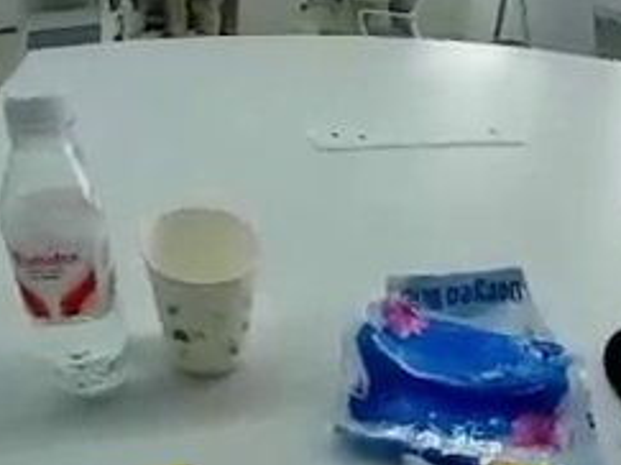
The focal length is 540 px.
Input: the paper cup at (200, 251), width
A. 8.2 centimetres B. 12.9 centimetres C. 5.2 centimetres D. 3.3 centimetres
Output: C
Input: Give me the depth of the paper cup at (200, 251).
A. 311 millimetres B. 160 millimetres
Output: A
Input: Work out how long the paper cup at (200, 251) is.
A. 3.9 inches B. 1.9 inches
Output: A
